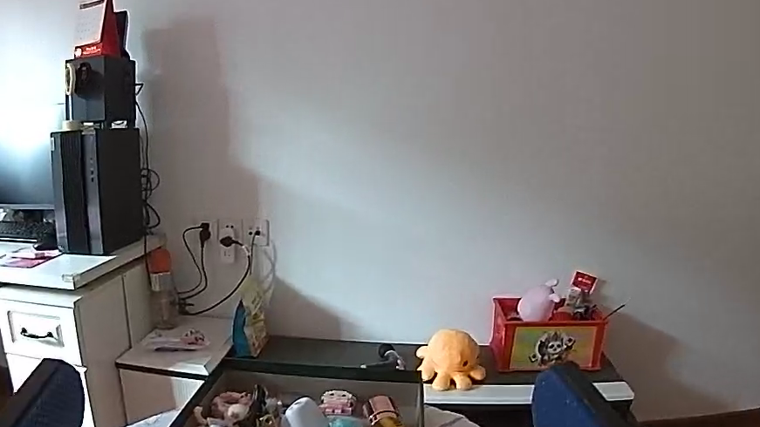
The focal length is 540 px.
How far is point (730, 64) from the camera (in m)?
1.382
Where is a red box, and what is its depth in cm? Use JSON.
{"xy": [515, 342], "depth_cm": 143.4}
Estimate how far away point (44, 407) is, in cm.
9.3
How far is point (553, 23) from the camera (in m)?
1.499
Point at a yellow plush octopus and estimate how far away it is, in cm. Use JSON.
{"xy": [452, 354], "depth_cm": 139.0}
